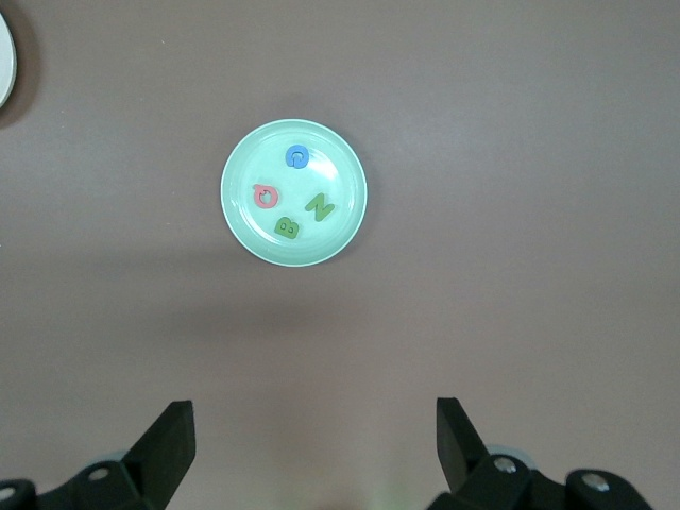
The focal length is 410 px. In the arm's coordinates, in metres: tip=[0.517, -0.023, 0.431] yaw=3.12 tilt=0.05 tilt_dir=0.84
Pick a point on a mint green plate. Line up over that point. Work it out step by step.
Mint green plate: pixel (293, 180)
Where the gripper would land: (342, 251)
Gap right in the picture ≈ -0.065 m
Gap up in the picture ≈ 0.102 m
Picture right, in the arm's axes = (cos(yaw), sin(yaw)) = (cos(3.12), sin(3.12)) = (-1.000, 0.022)
Picture up, in the arm's axes = (-sin(yaw), cos(yaw)) = (-0.022, -1.000)
Move = gap right × picture right + gap up × picture up = -0.065 × (-1.000, 0.022) + 0.102 × (-0.022, -1.000) = (0.063, -0.103) m
Target = tip + move = (0.517, -0.023) + (0.063, -0.103) = (0.580, -0.126) m
Length of the move = √(0.063² + (-0.103)²) = 0.121 m
Lined up before the move (within 0.02 m)? 0.121 ≥ 0.02, so no
